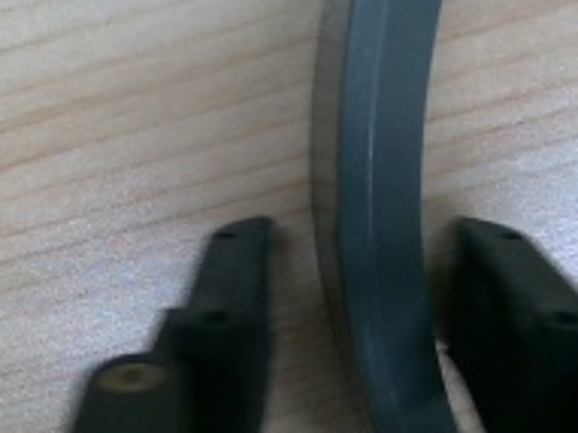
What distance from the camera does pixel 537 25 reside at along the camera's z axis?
0.10 meters

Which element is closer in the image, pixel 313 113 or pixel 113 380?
pixel 113 380

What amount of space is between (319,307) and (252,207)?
0.066 feet

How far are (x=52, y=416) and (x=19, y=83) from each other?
5.7 cm

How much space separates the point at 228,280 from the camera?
0.08m

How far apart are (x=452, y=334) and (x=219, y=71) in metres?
0.05

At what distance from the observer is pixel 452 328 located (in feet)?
0.30

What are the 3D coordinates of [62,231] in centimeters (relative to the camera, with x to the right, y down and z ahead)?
(-3.7, 0.3, 10.8)

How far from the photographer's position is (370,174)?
73 millimetres

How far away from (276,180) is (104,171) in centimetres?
2.8

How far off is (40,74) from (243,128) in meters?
0.03

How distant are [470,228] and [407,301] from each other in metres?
0.03

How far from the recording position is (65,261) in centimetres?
10.9

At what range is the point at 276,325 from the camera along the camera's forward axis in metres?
0.11

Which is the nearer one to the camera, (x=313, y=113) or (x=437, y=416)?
(x=437, y=416)

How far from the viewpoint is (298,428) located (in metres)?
0.12

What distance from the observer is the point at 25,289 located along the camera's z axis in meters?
0.11

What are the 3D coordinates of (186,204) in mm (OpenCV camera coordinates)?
(-17, -2, 106)

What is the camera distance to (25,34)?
0.331 feet

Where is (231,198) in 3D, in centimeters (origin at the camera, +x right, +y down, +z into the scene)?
(-0.9, -0.3, 10.6)

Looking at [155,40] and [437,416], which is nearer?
[437,416]
